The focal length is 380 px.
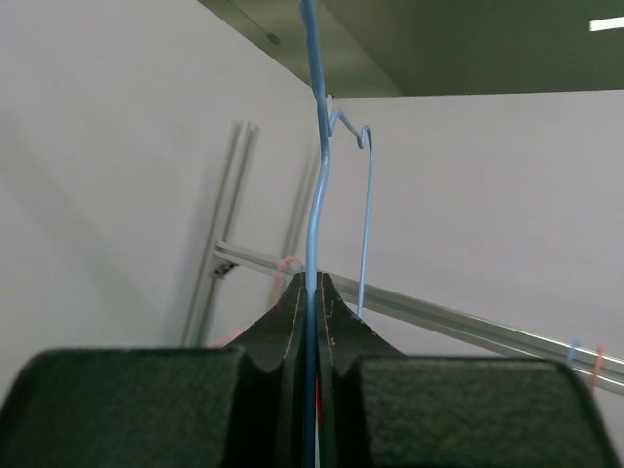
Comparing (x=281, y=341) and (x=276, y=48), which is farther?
(x=276, y=48)

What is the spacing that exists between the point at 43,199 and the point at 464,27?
2.88 meters

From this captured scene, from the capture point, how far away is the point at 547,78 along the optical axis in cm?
273.4

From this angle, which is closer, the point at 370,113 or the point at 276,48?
the point at 370,113

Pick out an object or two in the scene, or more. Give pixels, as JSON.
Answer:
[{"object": "blue hanger", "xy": [312, 253]}]

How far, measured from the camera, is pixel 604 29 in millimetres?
2282

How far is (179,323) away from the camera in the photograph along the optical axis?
2.588 ft

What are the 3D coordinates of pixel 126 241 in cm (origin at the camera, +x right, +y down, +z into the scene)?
(-33.5, 0.4, 67.8)

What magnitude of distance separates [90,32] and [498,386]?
744 millimetres

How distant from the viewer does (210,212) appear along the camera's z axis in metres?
0.80

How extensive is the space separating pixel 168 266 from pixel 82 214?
18.7 centimetres

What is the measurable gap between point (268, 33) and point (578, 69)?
2.18m

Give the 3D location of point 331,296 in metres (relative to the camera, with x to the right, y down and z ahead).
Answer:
(0.005, 0.018, 0.116)

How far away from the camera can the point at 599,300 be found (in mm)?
641

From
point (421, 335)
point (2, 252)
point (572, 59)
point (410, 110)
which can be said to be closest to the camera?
point (2, 252)

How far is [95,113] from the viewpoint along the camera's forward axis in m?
0.61

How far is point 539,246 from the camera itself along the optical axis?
709 mm

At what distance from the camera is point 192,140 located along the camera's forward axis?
75.2 centimetres
